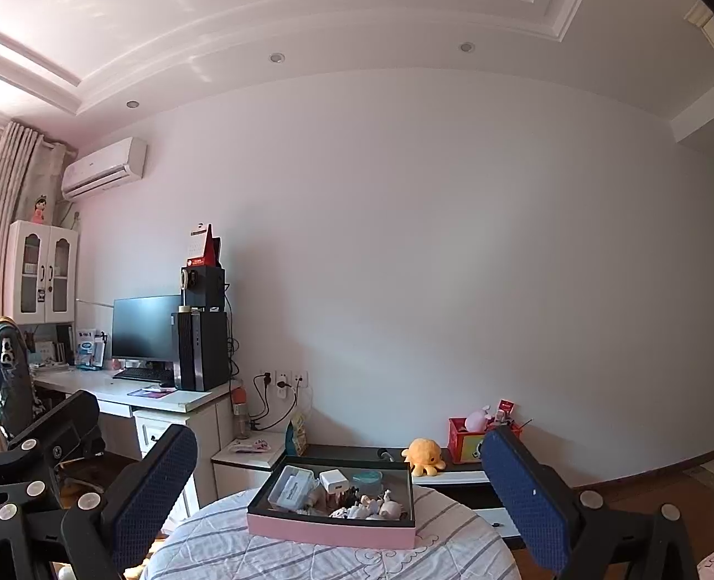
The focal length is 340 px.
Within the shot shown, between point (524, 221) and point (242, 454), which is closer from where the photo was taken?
point (242, 454)

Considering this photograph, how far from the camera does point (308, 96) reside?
183.2cm

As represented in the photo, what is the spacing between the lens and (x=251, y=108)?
6.118 feet

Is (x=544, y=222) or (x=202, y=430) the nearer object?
(x=202, y=430)

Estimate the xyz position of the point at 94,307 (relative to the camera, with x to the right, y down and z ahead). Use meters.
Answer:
(-1.816, 0.062, 1.867)

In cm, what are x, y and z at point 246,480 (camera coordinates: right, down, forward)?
(-48.1, 81.9, 126.3)

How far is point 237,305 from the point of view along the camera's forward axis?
1.74m

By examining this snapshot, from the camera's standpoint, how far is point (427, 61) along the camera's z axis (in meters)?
1.69

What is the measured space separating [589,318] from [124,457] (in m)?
3.08

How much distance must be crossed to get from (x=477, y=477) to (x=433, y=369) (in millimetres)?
577

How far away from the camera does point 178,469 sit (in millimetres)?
84

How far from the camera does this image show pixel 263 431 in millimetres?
1612

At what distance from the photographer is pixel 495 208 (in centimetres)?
167.0

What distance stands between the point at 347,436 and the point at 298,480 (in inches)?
45.71

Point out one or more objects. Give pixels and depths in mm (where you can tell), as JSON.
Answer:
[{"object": "white charger block", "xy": [334, 480], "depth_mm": 533}, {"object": "pink-sided tray", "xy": [330, 532], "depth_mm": 435}, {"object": "teal dish", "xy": [368, 477], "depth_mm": 618}, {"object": "clear plastic case", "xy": [292, 487]}]

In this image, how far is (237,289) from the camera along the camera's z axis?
1749mm

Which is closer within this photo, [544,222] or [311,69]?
[544,222]

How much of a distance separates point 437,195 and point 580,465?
5.679 ft
